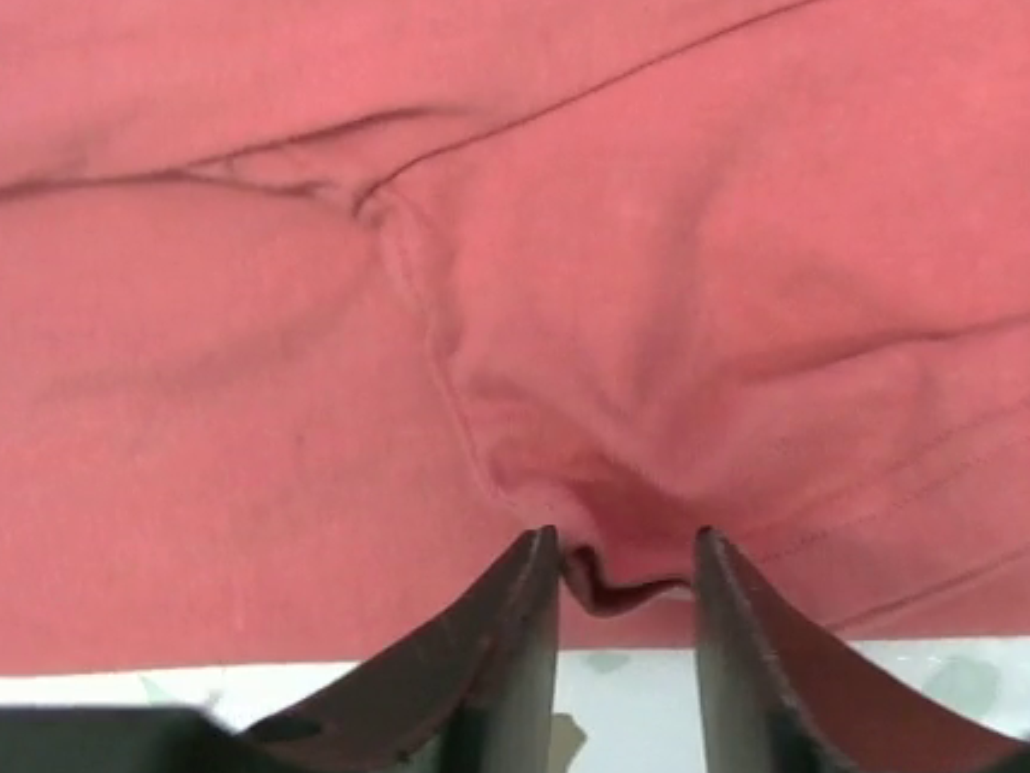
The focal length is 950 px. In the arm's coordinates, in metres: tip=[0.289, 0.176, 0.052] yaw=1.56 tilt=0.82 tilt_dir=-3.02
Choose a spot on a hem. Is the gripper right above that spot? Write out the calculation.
Hem: pixel (638, 567)
Where the gripper would land: (647, 528)
Gap right in the image ≈ -0.001 m
Gap up in the image ≈ -0.007 m
Image right, in the arm's axes = (cos(yaw), sin(yaw)) = (cos(1.56), sin(1.56)) = (0.011, 1.000)
Image up, in the arm's axes = (-sin(yaw), cos(yaw)) = (-1.000, 0.011)
Move = gap right * image right + gap up * image up = -0.001 * (0.011, 1.000) + (-0.007) * (-1.000, 0.011) = (0.007, -0.001) m
New position = tip + move = (0.289, 0.176) + (0.007, -0.001) = (0.296, 0.175) m
Length of the move = sqrt(0.007^2 + (-0.001)^2) = 0.007 m
Lined up (within 0.02 m)? 0.007 < 0.02, so yes
